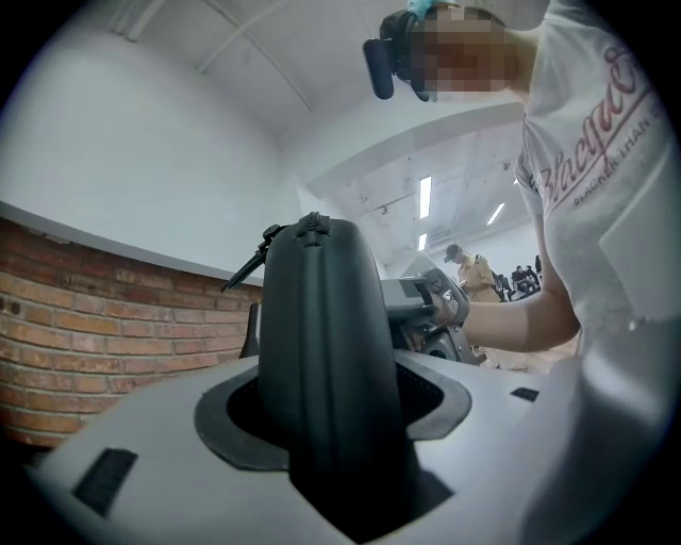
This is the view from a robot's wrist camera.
| the surface at (411, 141) range from camera | 101.5 centimeters |
| the surface at (256, 169) camera depth | 101.5 centimeters |
| more distant of the surface at (251, 337) / the surface at (315, 259) | The surface at (251, 337) |
| the surface at (205, 218) z distance from camera | 56.2 centimeters |
